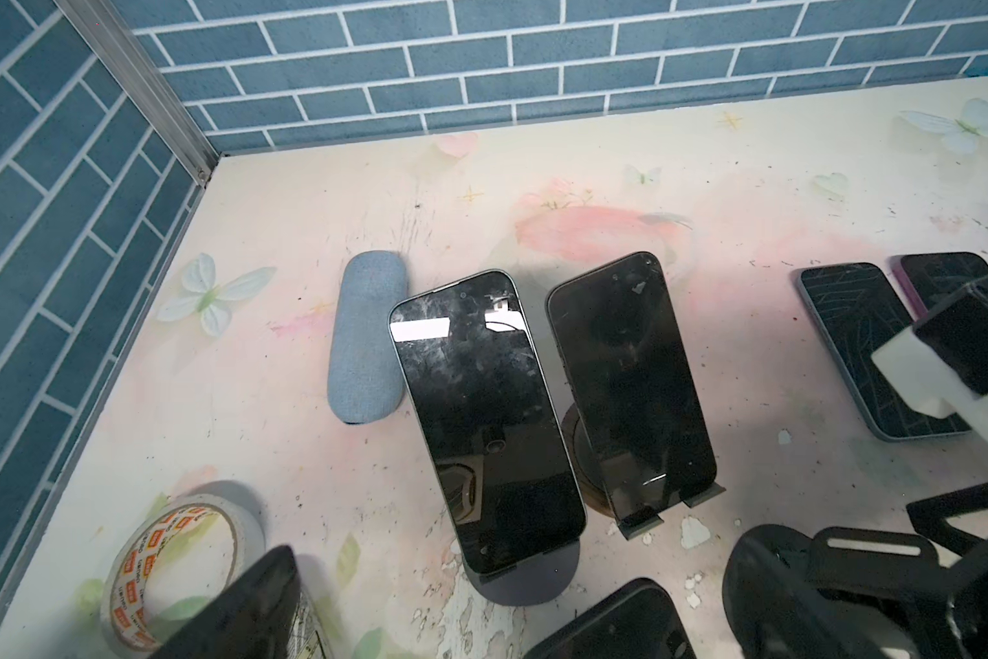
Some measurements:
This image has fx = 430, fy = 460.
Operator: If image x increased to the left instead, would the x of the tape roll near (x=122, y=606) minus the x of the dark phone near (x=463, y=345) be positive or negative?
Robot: Positive
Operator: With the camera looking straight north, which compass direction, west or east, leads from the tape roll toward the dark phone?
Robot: East
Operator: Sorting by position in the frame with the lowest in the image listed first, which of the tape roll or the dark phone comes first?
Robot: The tape roll
